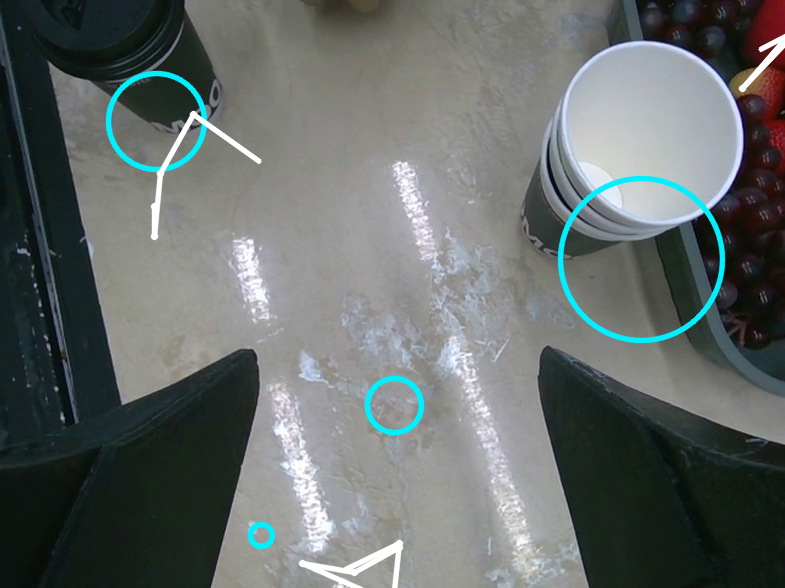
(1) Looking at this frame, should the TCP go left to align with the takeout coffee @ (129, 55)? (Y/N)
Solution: Y
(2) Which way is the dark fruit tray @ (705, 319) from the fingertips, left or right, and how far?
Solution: 18.7 centimetres to the right, more or less.
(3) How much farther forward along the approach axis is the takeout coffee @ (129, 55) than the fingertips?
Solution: Estimated 20.2 centimetres.
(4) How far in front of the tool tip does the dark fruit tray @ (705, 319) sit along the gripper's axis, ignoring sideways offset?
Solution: Around 9.7 centimetres forward.
